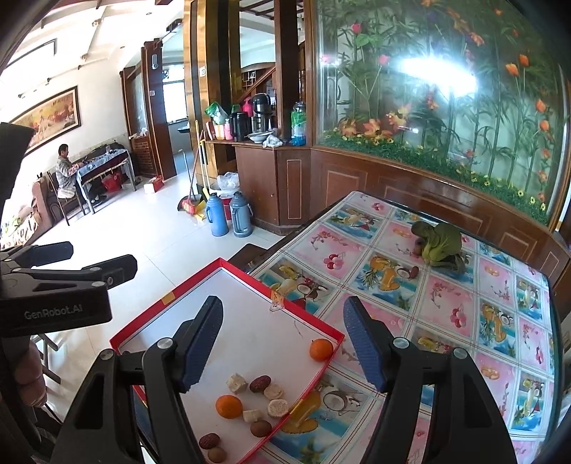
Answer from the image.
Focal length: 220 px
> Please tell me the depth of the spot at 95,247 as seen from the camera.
Around 1727 mm.
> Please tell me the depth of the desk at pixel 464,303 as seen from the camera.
Around 323 mm.
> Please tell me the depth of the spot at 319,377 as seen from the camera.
Around 236 mm.
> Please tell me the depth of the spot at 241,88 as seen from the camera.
Around 1752 mm.
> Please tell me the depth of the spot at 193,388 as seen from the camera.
Around 230 mm.
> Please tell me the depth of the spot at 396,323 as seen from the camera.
Around 317 mm.
